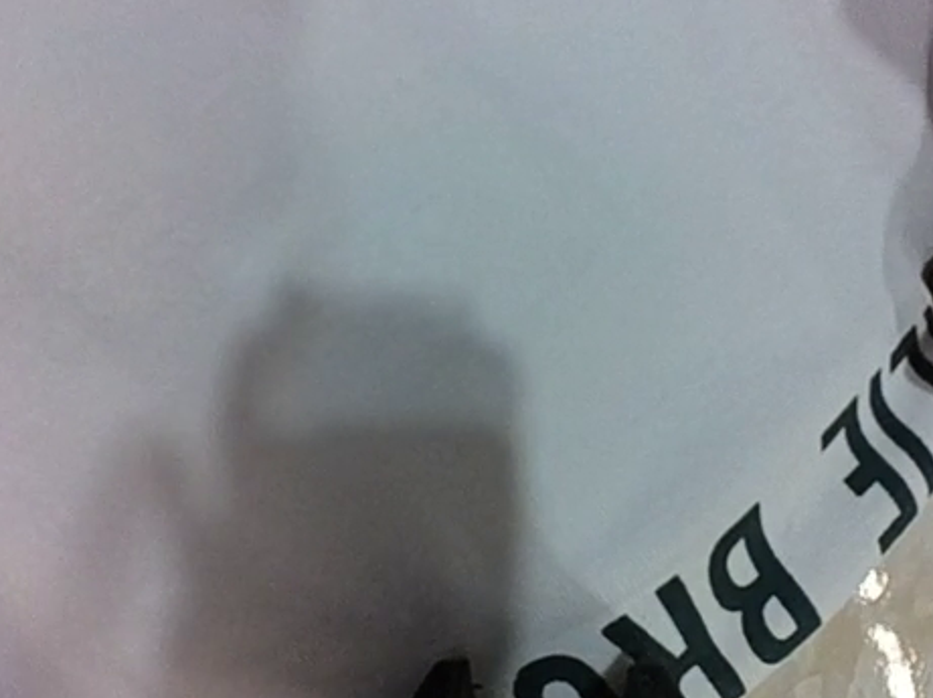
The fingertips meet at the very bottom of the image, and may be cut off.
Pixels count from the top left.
- the white T-shirt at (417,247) lateral side vs the fingertips: left
- the white T-shirt observed depth: 9 centimeters
